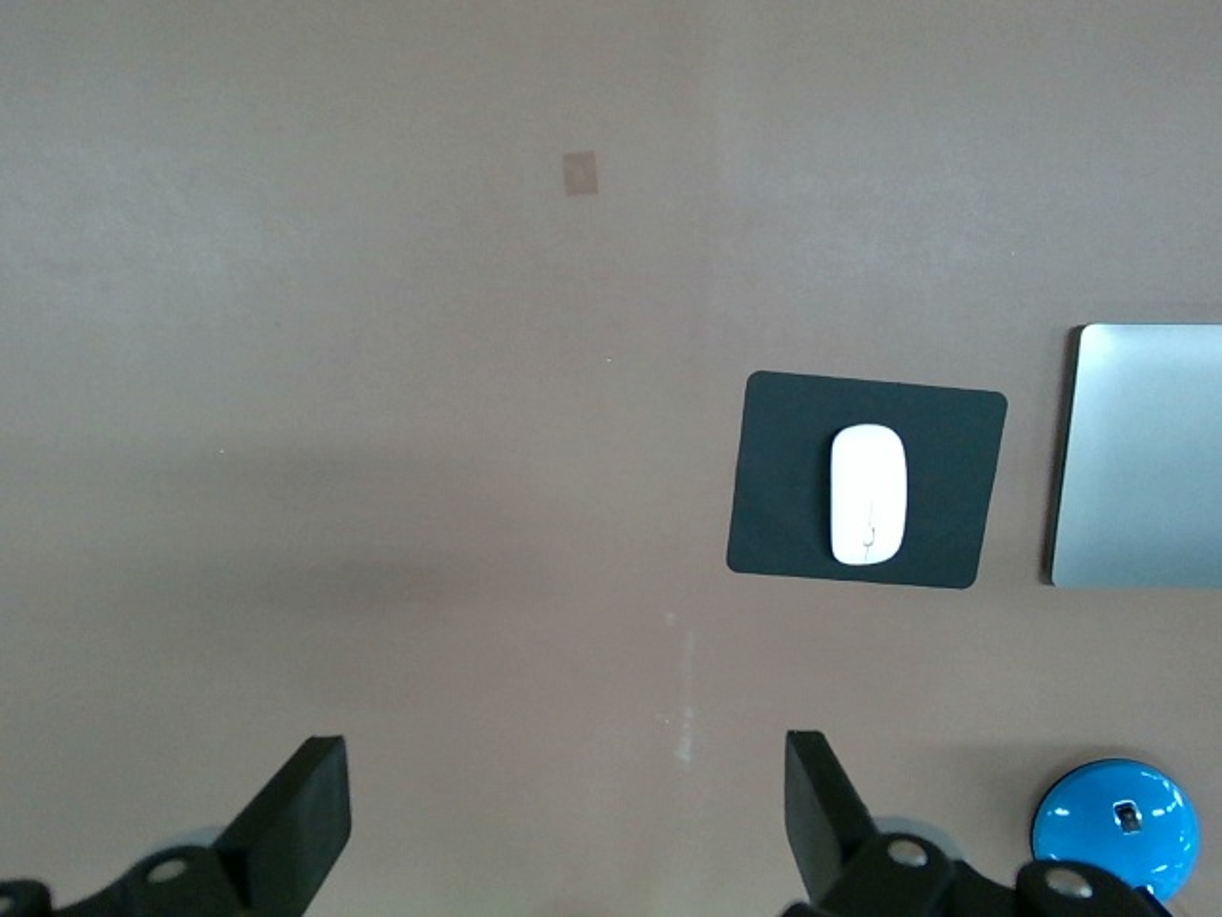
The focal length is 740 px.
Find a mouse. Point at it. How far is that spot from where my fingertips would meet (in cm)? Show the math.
Where the fingertips would meet: pixel (570, 747), depth ~ 16.4 cm
Mouse: pixel (867, 449), depth ~ 56.5 cm
Ahead = object depth - fingertip depth = 56.5 - 16.4 = 40.1 cm
Right of the fingertips ~ 20.2 cm
Down from the fingertips ~ -7.5 cm
Total distance = sqrt(ahead**2 + right**2 + down**2) = sqrt(40.1**2 + 20.2**2 + (-7.5)**2) = 45.5 cm
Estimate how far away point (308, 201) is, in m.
0.538
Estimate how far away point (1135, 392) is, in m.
0.571
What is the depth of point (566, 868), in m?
0.648
